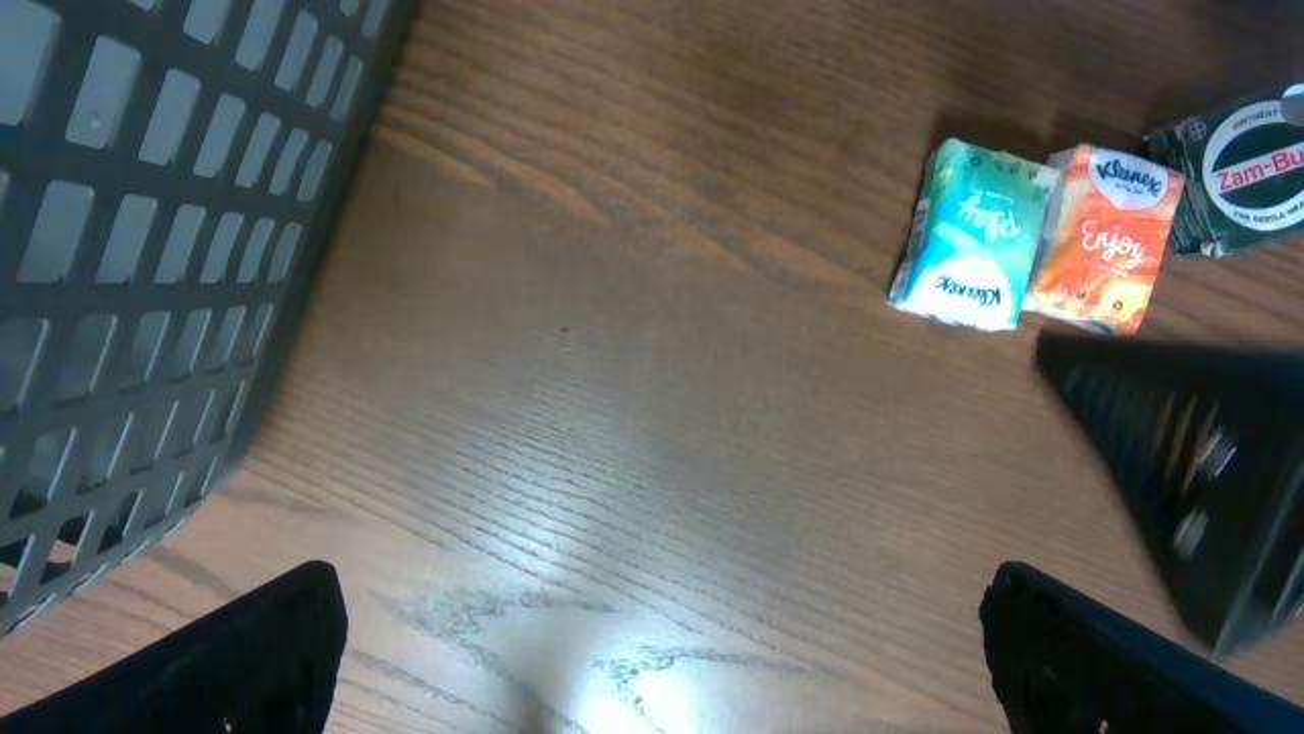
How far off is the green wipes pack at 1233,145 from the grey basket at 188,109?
I'd say 0.396 m.
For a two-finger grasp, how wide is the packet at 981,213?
My estimate is 0.052 m.
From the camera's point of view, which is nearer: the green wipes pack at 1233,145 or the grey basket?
The closer one is the grey basket.
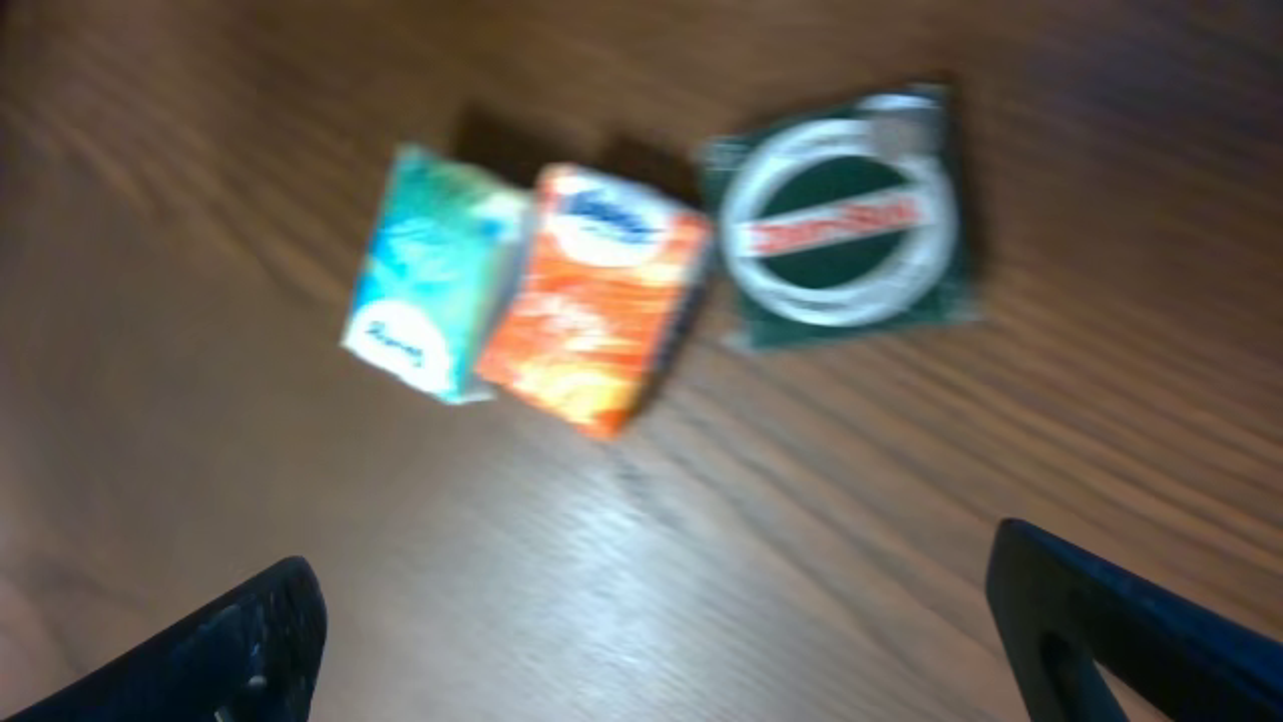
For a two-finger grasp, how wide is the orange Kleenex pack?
My estimate is 0.048 m.
